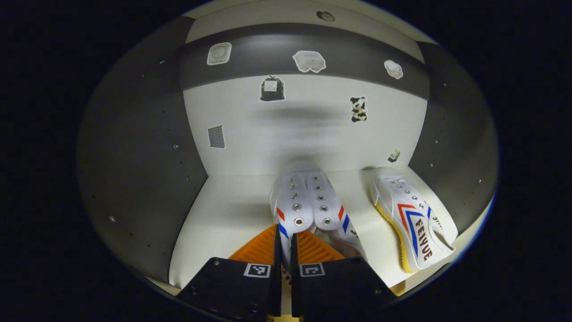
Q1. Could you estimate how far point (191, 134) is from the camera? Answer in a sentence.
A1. It's about 210 mm away.

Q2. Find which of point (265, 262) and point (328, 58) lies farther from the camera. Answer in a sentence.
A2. That would be point (328, 58).

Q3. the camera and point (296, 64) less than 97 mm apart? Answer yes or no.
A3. No.

